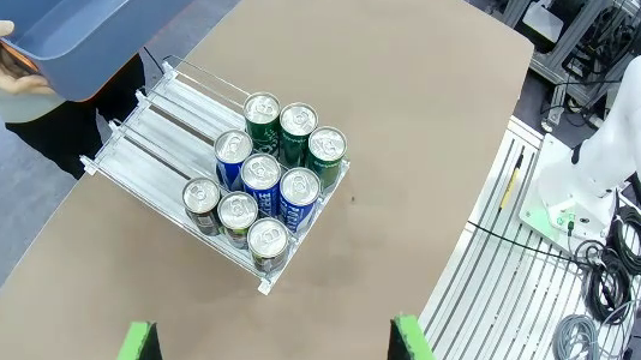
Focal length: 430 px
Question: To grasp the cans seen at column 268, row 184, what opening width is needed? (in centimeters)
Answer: 5 centimeters.

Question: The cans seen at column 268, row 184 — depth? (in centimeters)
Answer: 55 centimeters.

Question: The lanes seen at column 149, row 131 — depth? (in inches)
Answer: 29 inches.

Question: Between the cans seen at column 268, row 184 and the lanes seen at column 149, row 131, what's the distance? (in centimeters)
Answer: 29 centimeters.

